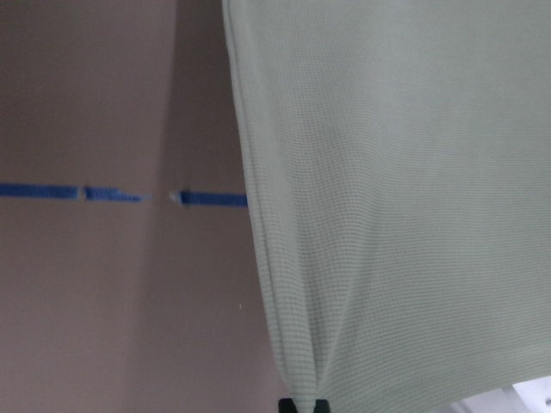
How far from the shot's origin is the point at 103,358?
321mm

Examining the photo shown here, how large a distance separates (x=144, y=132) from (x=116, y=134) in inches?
0.80

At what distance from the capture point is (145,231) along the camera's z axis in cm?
31.3

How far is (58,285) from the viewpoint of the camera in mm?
309

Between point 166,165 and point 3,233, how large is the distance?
130 mm

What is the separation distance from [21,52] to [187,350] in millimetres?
260

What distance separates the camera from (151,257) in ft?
1.04

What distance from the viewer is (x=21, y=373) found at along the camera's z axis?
1.028 ft

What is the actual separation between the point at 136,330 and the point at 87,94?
0.615ft

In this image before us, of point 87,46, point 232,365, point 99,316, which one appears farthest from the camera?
point 232,365

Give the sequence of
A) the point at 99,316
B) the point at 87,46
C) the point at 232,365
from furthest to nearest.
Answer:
1. the point at 232,365
2. the point at 99,316
3. the point at 87,46

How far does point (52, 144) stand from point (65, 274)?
0.10 m

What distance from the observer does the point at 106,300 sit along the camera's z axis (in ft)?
1.03

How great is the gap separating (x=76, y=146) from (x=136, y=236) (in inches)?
3.17

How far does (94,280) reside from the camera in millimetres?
312

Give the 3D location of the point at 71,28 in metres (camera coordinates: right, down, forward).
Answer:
(-0.149, -0.132, 0.292)

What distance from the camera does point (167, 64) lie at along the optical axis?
303 millimetres

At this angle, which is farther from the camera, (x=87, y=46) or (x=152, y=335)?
(x=152, y=335)

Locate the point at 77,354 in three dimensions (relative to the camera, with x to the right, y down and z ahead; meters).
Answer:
(-0.157, 0.116, 0.318)

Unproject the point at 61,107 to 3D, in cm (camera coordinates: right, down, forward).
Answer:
(-15.9, -7.5, 29.7)

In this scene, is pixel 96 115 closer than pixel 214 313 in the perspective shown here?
Yes

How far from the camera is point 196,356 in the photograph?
0.33 metres
